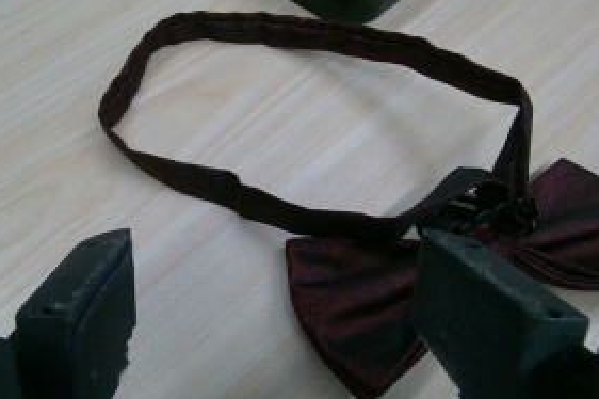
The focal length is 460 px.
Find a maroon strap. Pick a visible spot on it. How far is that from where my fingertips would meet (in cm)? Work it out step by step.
Where the fingertips would meet: pixel (274, 263), depth ≈ 11.4 cm
Maroon strap: pixel (214, 184), depth ≈ 17.3 cm
Ahead = object depth - fingertip depth = 17.3 - 11.4 = 5.9 cm
Right of the fingertips ≈ -1.7 cm
Down from the fingertips ≈ -2.5 cm
Total distance = √(ahead² + right² + down²) = √(5.9² + (-1.7)² + (-2.5)²) = 6.6 cm
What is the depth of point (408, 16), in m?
0.216
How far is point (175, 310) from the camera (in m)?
0.159
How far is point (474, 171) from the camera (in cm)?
14.0
